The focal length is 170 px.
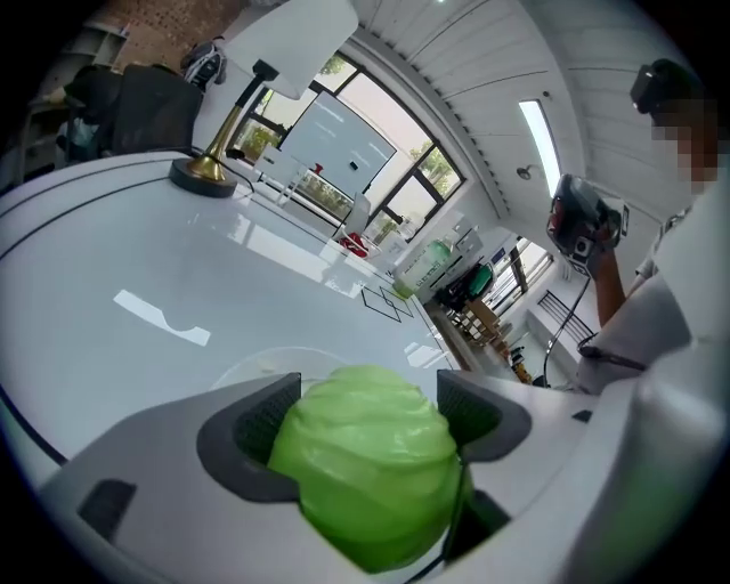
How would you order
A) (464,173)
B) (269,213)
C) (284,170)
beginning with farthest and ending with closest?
(464,173) > (284,170) > (269,213)

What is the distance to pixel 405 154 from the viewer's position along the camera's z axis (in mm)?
2370

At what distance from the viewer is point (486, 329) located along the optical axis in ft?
9.966

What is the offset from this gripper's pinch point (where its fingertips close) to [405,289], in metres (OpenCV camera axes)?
(0.091, -0.061, 0.338)

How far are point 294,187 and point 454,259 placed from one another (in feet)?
9.180

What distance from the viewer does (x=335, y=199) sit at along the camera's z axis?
8.246ft

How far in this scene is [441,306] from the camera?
145.44 inches

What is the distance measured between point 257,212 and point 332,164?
209.1 cm

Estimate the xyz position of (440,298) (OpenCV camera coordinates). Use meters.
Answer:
(1.544, 0.132, 3.498)

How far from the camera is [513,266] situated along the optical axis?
442.6 cm

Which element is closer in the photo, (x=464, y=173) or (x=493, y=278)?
(x=464, y=173)

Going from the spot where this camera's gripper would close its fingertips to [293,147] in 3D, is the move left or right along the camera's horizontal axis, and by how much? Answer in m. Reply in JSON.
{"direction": "left", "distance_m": 0.866}

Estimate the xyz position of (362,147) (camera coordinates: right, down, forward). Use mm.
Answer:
(-72, -1777, 1754)

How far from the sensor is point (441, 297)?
3.472m

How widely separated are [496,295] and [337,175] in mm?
5752

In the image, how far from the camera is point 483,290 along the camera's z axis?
11.631ft

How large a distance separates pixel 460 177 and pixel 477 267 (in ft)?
6.000

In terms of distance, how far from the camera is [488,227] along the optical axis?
320.8cm

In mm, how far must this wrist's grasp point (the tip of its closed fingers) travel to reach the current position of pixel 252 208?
355

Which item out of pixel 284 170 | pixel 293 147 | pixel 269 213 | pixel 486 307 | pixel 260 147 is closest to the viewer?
pixel 269 213

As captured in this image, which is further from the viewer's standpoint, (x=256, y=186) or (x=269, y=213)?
(x=256, y=186)

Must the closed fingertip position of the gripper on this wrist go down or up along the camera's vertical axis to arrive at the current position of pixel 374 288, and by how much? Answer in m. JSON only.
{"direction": "up", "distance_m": 0.062}

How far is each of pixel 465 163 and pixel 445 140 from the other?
0.536 m

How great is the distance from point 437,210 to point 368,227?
1.364 meters

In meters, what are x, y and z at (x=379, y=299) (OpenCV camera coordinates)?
(0.023, 0.015, 0.349)

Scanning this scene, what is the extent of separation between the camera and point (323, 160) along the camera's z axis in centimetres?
174.4
